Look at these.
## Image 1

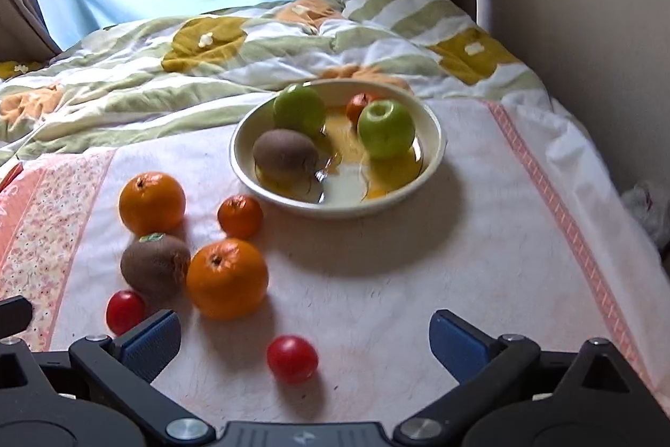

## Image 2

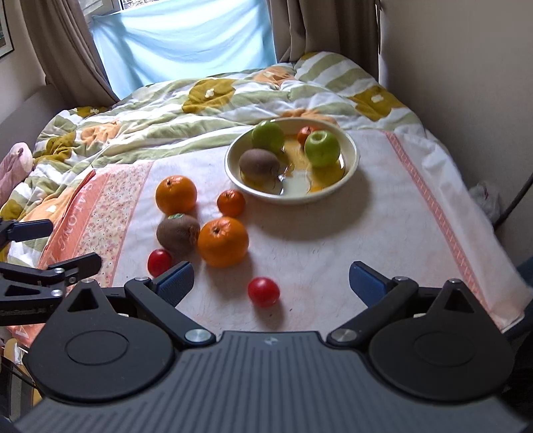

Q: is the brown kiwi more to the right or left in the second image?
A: left
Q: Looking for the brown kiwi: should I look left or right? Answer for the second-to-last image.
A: left
